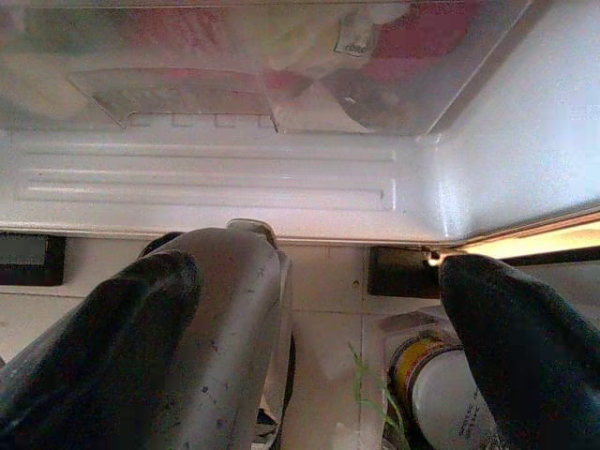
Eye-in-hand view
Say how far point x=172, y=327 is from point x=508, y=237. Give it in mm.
I'd say 302mm.

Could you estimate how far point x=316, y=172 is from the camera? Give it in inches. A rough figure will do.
Approximately 17in.

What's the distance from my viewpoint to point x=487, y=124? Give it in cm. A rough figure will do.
The depth is 32cm.

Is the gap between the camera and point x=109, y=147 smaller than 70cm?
Yes

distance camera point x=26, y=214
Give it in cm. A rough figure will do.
45cm.

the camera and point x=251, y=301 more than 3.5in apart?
Yes

